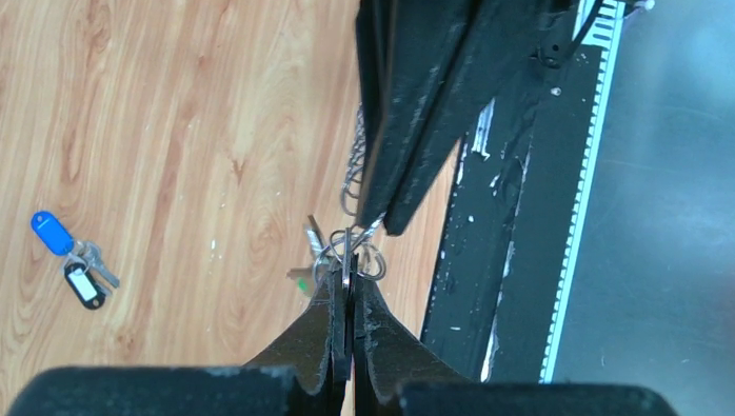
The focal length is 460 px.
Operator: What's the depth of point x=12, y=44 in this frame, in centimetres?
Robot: That's 42.8 cm.
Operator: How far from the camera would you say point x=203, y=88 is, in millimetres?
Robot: Roughly 437 mm from the viewpoint.
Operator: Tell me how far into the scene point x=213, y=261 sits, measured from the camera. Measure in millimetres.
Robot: Roughly 427 mm.
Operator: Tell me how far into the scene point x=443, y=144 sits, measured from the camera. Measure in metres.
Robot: Roughly 0.130 m.
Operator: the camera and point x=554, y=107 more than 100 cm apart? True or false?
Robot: false
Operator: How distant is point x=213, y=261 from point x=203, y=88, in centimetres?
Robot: They're about 16.6 cm apart.
